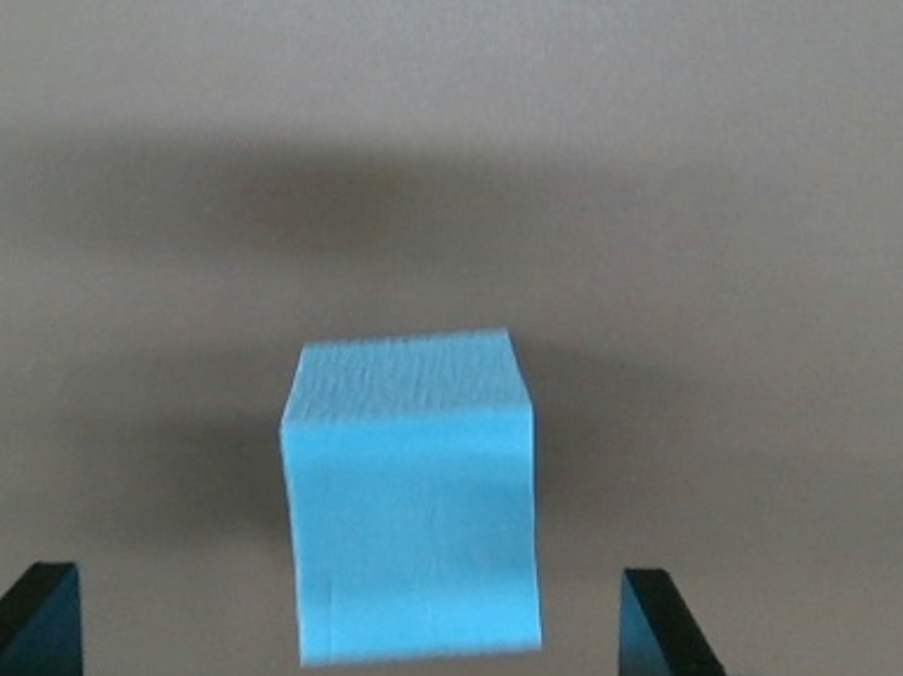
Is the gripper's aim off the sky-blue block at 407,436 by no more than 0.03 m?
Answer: yes
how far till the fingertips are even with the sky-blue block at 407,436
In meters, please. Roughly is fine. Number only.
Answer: 0.05
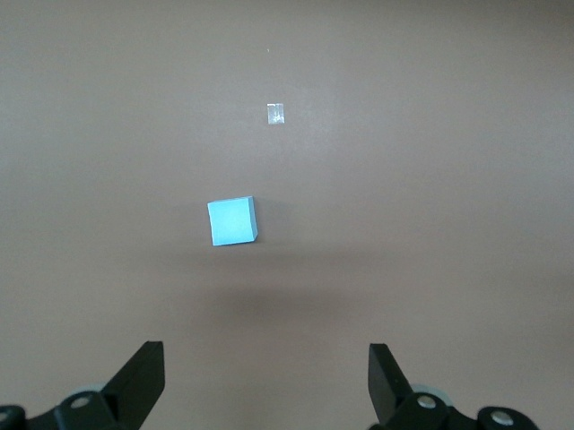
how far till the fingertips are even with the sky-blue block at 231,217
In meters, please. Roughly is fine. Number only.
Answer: 0.33
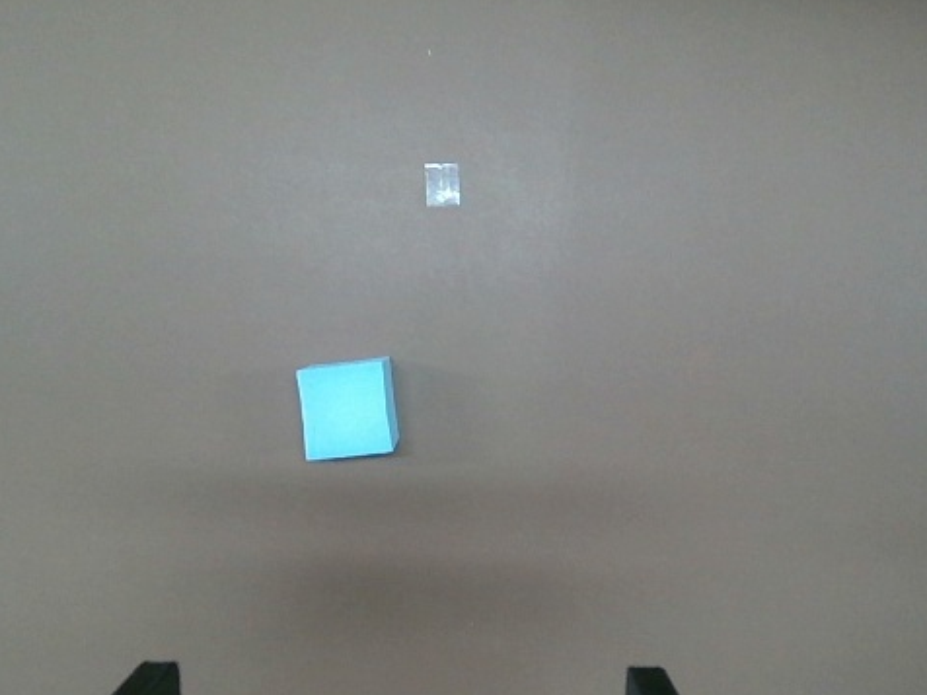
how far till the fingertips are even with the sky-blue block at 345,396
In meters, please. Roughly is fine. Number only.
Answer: 0.35
